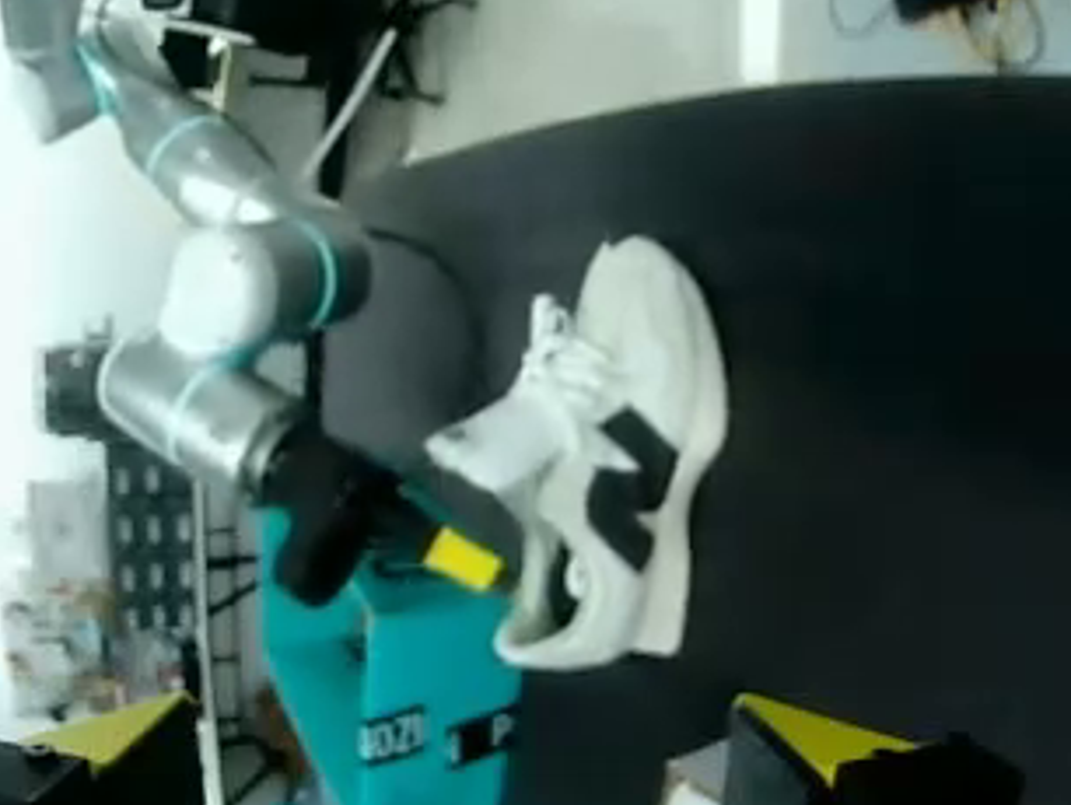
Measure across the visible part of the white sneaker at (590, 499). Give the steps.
True span ≈ 23.0 cm
Edge pixels: (558, 304), (617, 656)
Span in the image = √((617 - 558)² + (656 - 304)²) = 357 px
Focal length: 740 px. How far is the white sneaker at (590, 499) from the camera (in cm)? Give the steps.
Distance from the camera = focal length · true span / span in the image = 740 · 23.0 / 357 = 47.7 cm
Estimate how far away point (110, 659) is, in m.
3.284
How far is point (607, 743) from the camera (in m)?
0.560
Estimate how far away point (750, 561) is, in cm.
43.4
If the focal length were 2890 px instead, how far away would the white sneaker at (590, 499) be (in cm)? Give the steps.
Distance from the camera = focal length · true span / span in the image = 2890 · 23.0 / 357 = 186.2 cm
